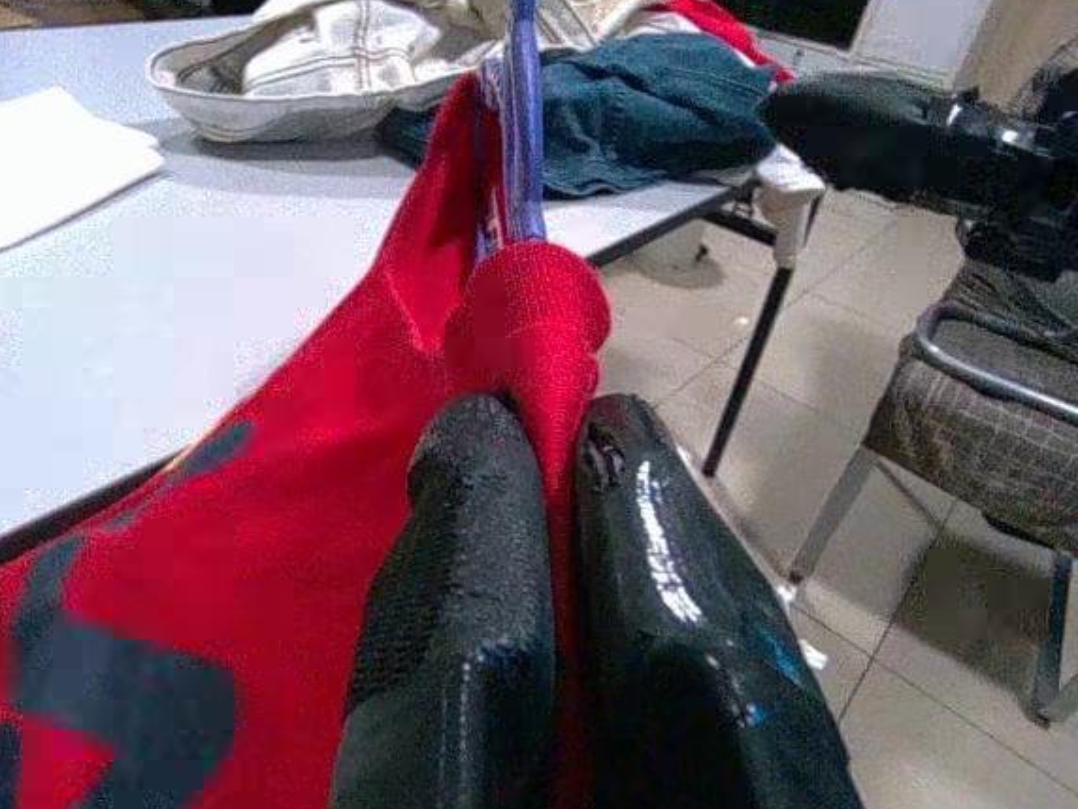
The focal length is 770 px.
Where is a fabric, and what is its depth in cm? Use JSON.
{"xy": [999, 453], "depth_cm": 102.0}
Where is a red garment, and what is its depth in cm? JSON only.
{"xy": [694, 8], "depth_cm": 84.9}
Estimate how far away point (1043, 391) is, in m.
1.04
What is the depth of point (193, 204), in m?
0.51
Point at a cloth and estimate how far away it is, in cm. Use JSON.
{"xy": [649, 108], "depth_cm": 62.7}
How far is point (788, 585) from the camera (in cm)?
135.1
